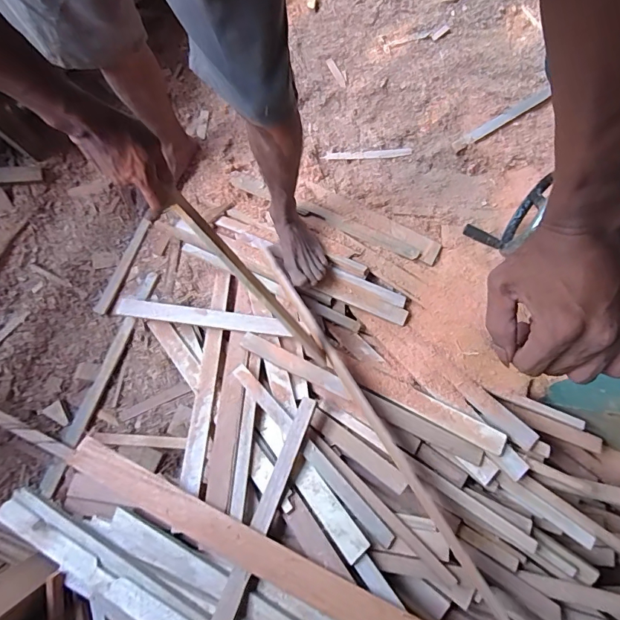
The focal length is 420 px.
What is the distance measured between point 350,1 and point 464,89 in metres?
0.43

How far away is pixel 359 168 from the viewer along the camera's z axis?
1.03 meters

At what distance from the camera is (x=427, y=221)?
37.64 inches

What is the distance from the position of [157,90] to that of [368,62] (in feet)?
1.94

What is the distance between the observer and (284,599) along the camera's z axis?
0.73 m

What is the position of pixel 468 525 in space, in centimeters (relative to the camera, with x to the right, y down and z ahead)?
(27.8, 36.9, 74.7)

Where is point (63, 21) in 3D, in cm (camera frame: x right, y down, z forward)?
(-34.0, -40.1, 57.4)

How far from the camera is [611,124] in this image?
0.588 ft

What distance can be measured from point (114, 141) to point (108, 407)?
71.9 cm

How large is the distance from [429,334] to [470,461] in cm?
24.1

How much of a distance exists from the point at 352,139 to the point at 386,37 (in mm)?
347

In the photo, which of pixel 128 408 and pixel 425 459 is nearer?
pixel 425 459

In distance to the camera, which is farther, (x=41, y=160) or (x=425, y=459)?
(x=41, y=160)

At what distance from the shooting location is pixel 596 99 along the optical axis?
0.17m

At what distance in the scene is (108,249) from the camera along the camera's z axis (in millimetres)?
1044

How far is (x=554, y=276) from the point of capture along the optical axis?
0.25 metres

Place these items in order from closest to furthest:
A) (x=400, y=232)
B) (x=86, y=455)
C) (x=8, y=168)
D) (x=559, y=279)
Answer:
1. (x=559, y=279)
2. (x=86, y=455)
3. (x=400, y=232)
4. (x=8, y=168)

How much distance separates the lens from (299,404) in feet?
2.70

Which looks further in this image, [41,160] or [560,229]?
[41,160]

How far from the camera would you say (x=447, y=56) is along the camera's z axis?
3.522ft

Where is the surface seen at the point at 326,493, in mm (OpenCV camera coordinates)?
(34, 312, 765)

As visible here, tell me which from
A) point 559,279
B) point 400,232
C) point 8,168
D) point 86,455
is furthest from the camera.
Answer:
point 8,168

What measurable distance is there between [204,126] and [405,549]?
1.05 m
